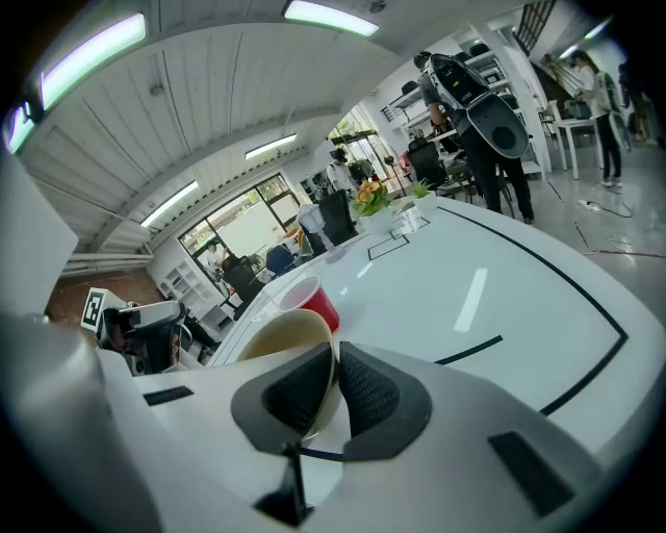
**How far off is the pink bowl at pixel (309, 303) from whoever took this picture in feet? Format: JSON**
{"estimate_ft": 0.6}

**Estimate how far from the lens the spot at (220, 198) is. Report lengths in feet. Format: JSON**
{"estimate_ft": 11.0}

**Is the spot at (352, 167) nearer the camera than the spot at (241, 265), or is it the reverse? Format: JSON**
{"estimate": "spot at (241, 265)"}

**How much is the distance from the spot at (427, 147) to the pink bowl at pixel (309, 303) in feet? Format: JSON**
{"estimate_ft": 10.0}

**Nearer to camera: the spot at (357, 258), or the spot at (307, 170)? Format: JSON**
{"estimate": "spot at (357, 258)"}

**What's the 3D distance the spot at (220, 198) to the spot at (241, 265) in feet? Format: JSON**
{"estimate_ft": 8.6}

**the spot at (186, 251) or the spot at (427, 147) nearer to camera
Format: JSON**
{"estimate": "spot at (427, 147)"}

